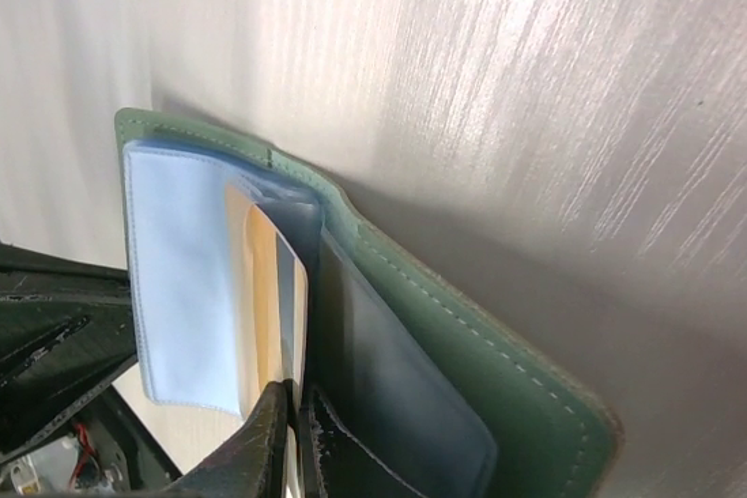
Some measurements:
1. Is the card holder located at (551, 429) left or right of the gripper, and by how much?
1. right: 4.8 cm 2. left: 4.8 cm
1
